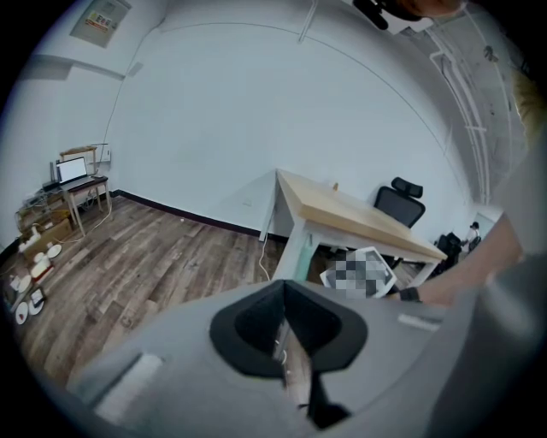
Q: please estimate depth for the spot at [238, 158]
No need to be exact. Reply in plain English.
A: Around 41 inches.
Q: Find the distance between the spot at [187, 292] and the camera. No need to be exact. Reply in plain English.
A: Its depth is about 24 inches.
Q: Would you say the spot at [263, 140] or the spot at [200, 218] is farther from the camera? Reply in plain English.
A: The spot at [200, 218] is further.
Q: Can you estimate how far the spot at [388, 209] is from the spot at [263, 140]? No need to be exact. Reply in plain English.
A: Best guess: 55 inches.
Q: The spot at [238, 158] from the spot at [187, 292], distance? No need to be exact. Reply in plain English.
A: Estimated: 42 inches.
